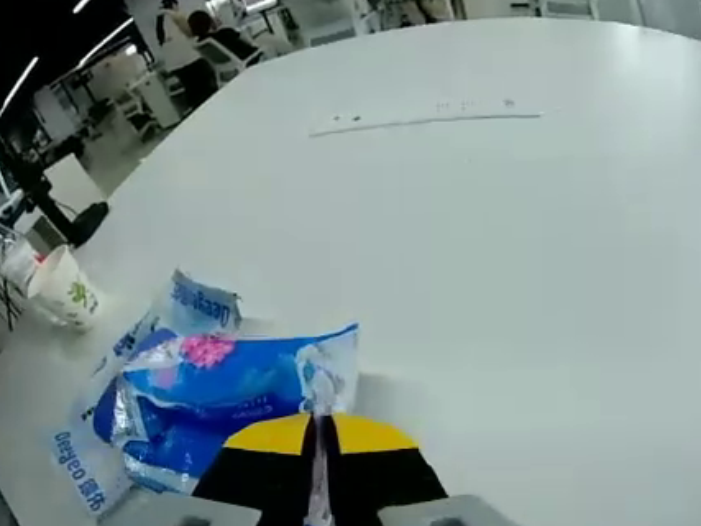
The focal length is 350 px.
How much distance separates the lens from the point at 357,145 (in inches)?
15.24

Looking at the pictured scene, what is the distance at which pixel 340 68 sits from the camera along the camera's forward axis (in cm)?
63.8

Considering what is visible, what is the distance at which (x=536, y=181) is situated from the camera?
268 mm

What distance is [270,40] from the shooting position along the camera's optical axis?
2.690 meters

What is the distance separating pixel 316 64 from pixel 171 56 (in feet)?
9.233

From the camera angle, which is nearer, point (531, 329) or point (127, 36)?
point (531, 329)

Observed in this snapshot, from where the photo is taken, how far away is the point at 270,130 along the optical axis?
19.63 inches

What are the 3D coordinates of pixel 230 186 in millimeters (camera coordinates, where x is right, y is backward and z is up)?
(-149, -411, 96)

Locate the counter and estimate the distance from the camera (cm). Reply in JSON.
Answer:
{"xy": [557, 201], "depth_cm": 24.6}

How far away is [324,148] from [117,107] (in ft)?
15.021

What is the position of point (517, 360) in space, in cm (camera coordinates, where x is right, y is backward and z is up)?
(9.7, -17.9, -5.6)

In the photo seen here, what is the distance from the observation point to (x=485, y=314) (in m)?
0.205

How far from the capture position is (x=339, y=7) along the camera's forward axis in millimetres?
2070

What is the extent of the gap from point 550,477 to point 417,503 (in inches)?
4.93

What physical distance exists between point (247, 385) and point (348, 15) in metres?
2.713

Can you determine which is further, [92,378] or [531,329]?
[92,378]

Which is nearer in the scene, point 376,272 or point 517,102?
point 376,272

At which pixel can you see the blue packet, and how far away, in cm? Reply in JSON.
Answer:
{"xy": [210, 388], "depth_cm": 14.5}

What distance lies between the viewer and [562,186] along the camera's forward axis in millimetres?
255
